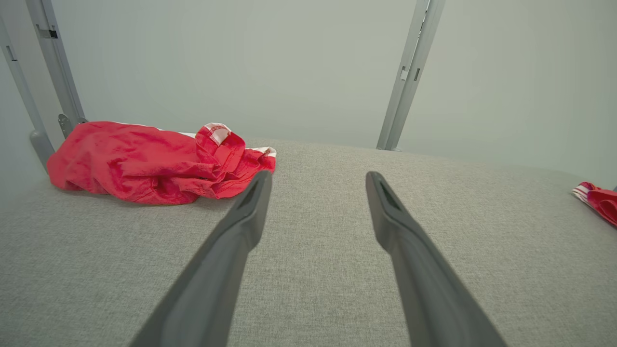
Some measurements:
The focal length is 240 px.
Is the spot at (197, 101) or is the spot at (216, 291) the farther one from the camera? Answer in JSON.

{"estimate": "spot at (197, 101)"}

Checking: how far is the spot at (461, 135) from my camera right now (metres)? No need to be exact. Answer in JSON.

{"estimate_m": 0.79}

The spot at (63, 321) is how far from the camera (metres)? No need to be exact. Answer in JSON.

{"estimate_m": 0.16}

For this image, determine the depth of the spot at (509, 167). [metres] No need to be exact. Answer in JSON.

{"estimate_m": 0.49}

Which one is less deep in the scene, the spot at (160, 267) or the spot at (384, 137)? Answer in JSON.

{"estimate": "spot at (160, 267)"}

